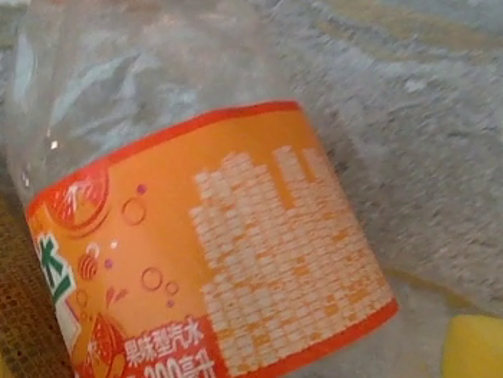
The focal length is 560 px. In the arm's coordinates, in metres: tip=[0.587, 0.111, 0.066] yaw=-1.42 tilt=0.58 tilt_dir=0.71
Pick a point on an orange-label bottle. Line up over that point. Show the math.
Orange-label bottle: at (207, 262)
Going straight down, the gripper lands at: (220, 346)
Error right in the picture: about 0.003 m
Error up in the picture: about 0.016 m
Picture right, in the arm's axes = (cos(yaw), sin(yaw)) = (cos(-1.42), sin(-1.42)) = (0.150, -0.989)
Picture up, in the arm's axes = (-sin(yaw), cos(yaw)) = (0.989, 0.150)
Move = error right * picture right + error up * picture up = 0.003 * (0.150, -0.989) + 0.016 * (0.989, 0.150) = (0.016, -0.001) m
New position = tip + move = (0.587, 0.111) + (0.016, -0.001) = (0.603, 0.110) m
Distance to move = sqrt(0.016^2 + (-0.001)^2) = 0.016 m
Lined up to begin with (within 0.02 m)? 0.016 < 0.02, so yes
